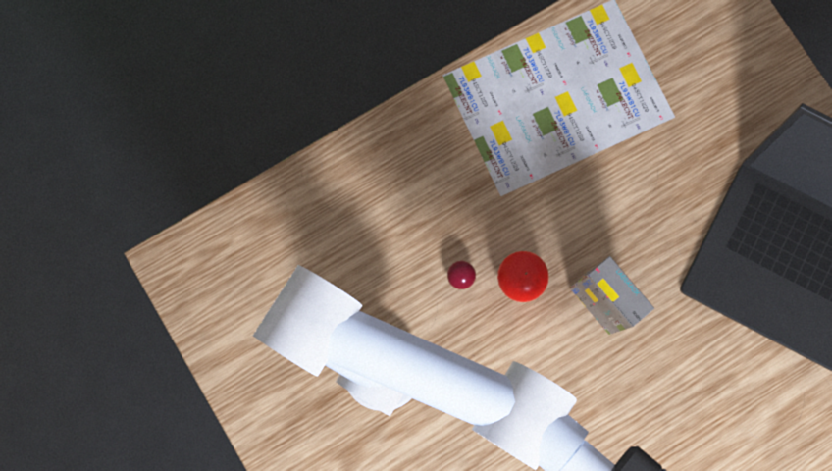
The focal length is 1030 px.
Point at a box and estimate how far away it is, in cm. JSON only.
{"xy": [611, 296], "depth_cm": 137.3}
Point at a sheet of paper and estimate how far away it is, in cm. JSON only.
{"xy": [557, 97], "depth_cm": 159.1}
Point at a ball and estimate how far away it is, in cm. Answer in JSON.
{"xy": [461, 275], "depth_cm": 150.5}
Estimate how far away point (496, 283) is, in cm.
154.6
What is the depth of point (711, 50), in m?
1.604
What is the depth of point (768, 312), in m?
1.529
